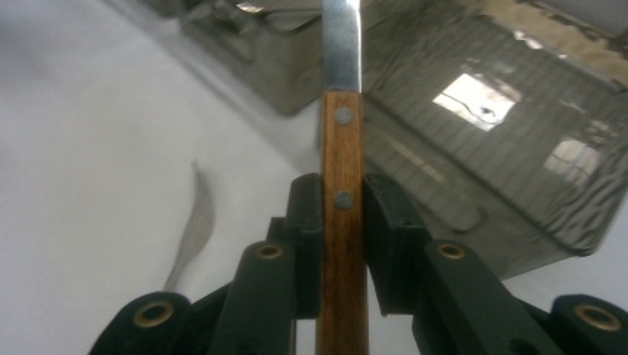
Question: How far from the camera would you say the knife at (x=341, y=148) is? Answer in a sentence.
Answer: From the lens, the knife at (x=341, y=148) is about 0.091 m away.

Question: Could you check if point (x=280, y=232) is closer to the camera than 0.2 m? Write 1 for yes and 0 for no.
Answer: 1

